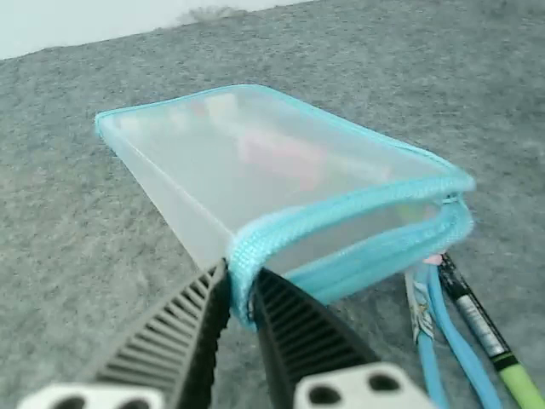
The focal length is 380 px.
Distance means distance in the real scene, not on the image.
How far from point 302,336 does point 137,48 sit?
0.329 metres

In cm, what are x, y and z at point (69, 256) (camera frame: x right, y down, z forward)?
(-11.1, 2.7, 21.2)

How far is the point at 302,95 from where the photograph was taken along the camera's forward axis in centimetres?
28.3

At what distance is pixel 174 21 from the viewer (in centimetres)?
37.1

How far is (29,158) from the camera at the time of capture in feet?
0.851

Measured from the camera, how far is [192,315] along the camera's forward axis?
0.318 feet

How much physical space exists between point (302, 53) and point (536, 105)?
0.170 meters

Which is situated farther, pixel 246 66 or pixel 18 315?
pixel 246 66

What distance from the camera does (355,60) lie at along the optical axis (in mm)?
296

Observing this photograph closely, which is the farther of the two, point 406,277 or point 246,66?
point 246,66

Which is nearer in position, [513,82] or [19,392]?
[19,392]

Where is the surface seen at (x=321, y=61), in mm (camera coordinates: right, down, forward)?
(39, -114, 303)

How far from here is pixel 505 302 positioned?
0.177m

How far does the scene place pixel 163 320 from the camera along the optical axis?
0.095 m

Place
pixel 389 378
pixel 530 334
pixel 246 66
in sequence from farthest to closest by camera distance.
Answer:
pixel 246 66 > pixel 530 334 > pixel 389 378

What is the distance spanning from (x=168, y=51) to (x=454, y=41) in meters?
0.232

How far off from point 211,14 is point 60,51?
14.2 centimetres

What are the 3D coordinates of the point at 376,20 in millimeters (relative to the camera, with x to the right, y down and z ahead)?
(88, -155, 322)

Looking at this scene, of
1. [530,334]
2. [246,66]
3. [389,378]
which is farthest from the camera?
[246,66]

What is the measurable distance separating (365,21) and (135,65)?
19.7 cm

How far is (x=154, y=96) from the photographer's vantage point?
0.298 meters

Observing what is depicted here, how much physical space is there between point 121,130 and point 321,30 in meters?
0.189

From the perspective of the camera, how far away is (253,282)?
113 millimetres
